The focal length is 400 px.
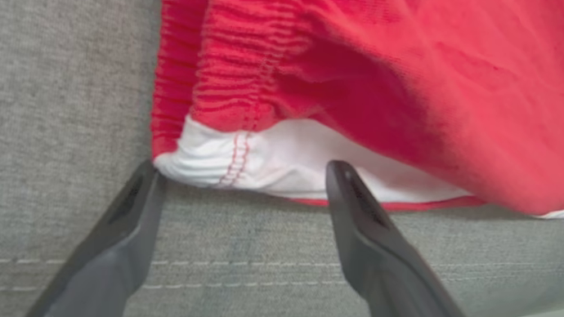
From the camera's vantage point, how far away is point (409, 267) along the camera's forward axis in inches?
2.94

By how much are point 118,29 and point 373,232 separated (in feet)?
0.25

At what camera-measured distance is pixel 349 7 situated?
0.08 metres

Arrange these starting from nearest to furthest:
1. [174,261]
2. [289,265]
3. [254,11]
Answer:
1. [254,11]
2. [174,261]
3. [289,265]

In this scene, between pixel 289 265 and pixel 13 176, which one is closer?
pixel 13 176

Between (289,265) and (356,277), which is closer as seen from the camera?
(356,277)

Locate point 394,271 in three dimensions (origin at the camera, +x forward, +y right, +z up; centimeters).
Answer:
(7.4, 2.0, -2.0)

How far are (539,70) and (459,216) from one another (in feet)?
0.33

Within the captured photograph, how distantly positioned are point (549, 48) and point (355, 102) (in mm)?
188

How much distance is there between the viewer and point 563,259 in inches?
10.24

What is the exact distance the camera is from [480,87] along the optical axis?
18.3 cm

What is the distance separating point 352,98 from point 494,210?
0.13 metres

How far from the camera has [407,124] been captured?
10.6 centimetres

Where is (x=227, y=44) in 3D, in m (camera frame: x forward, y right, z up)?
(0.073, -0.010, 0.021)

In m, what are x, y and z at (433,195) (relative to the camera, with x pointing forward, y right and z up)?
(0.166, 0.059, -0.015)

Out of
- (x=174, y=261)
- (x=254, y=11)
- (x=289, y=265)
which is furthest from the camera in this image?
(x=289, y=265)

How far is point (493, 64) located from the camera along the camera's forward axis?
0.19m

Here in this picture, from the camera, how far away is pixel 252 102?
0.08 m

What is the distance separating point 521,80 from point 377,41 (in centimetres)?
16.3

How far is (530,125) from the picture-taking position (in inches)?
8.19

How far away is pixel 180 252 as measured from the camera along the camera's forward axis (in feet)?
0.35
